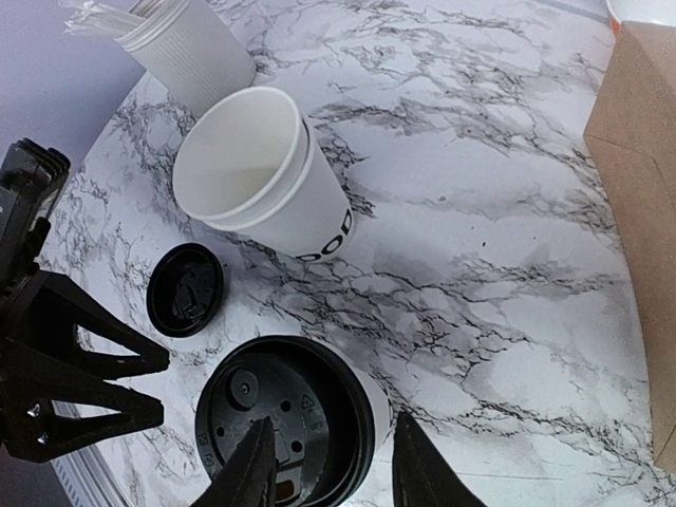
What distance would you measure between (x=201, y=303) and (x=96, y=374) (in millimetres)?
151

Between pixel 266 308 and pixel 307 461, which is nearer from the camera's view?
pixel 307 461

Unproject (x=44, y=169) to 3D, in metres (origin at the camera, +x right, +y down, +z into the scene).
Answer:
(-0.100, -0.028, 0.099)

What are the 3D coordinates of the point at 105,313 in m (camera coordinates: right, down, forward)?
(-0.118, 0.033, 0.166)

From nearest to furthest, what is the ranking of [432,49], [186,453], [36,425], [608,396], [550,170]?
[36,425] → [608,396] → [550,170] → [186,453] → [432,49]

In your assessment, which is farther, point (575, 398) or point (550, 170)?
point (550, 170)

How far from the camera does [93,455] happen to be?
32.4 centimetres

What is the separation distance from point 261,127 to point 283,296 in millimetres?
136

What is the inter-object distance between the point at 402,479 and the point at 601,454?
0.198 meters

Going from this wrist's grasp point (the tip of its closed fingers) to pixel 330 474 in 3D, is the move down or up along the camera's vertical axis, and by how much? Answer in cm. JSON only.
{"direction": "down", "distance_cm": 3.4}

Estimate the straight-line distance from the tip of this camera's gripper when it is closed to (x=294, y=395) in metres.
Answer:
0.044

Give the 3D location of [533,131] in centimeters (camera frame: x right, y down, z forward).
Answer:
(16.9, -9.8, 25.8)

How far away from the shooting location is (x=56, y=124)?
0.509 m

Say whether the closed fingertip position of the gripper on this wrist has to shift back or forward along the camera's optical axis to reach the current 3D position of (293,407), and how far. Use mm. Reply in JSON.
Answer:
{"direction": "forward", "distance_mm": 40}

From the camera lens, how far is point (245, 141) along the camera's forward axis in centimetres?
24.0

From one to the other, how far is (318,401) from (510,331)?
157 mm

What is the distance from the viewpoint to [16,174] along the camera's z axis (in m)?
0.092

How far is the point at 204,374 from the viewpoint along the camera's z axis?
0.300m

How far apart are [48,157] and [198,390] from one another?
0.250 metres

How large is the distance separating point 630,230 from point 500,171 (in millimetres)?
111

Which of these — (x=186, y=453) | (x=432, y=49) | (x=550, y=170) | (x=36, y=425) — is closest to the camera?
(x=36, y=425)

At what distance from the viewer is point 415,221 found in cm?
27.4

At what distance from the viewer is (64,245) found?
1.571 feet

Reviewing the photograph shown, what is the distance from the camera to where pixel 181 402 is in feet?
0.984

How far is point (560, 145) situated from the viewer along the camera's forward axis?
0.246m

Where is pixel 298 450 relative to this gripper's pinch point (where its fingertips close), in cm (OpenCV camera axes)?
(-1.3, 2.6, 3.3)

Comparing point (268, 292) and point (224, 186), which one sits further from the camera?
point (268, 292)
